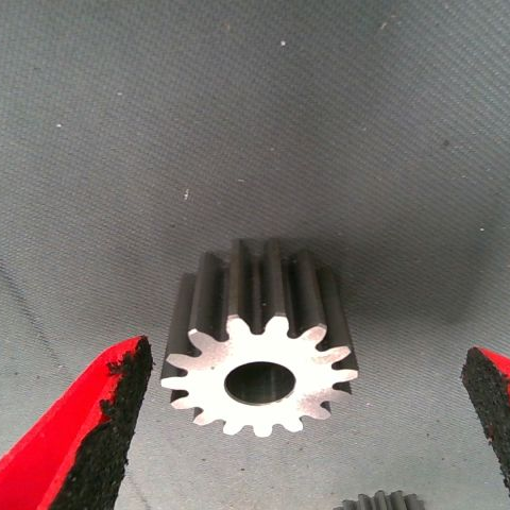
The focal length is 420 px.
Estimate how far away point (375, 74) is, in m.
0.074
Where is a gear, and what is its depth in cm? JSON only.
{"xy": [259, 356], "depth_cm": 7.7}
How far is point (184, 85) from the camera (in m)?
0.073
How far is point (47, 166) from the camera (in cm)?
8.0
